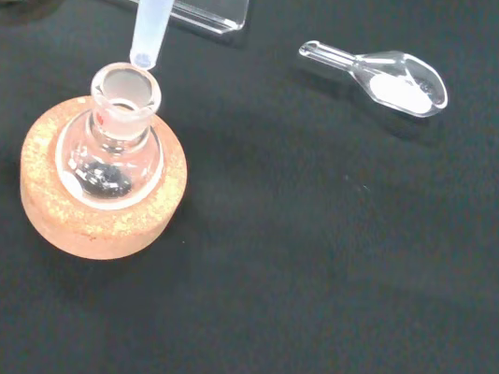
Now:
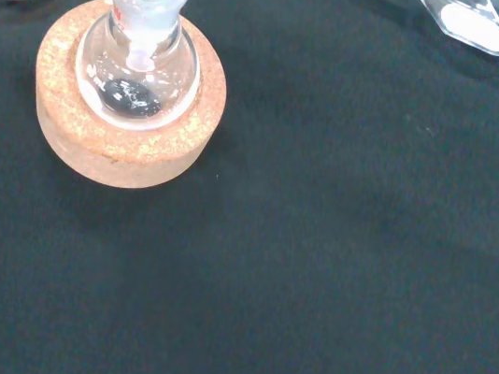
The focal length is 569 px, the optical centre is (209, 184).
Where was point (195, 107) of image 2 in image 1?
[161, 185]
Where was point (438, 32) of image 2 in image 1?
[368, 100]
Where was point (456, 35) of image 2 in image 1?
[384, 102]
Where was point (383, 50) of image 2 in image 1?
[321, 120]
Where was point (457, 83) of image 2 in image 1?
[387, 144]
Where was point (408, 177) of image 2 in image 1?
[351, 230]
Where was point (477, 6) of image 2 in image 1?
[399, 76]
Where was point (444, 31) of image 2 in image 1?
[374, 99]
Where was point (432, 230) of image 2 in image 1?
[374, 276]
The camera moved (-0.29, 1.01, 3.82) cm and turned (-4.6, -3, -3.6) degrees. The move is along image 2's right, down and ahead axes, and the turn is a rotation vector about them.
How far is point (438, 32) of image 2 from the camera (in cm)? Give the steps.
Match in image 1: (368, 100)
Lens distortion: small
Without the rotation = (368, 100) rotated by (4.6, 3, 3.6) degrees = (410, 62)
Disparity in y = 62 - 32 = 30 px
Pixels from centre = 62 - 184 = -122 px
Depth = (focal length × move down - pixels from centre × move ahead) / disparity = (569 × 1.01 - (-122) × 3.82) / 30 = (574.69 - (-466.04)) / 30 = 1040.73 / 30 = 34.7 cm
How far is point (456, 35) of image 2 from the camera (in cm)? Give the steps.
Match in image 1: (384, 102)
Lens distortion: small
Without the rotation = (384, 102) rotated by (4.6, 3, 3.6) degrees = (426, 65)
Disparity in x = 426 - 456 = -30 px
Pixels from centre = 426 - 209 = 217 px
Depth = (focal length × move right - pixels from centre × move ahead) / disparity = (569 × (-0.29) - 217 × 3.82) / (-30) = (-165.01 - 828.94) / (-30) = -993.95 / (-30) = 33.1 cm
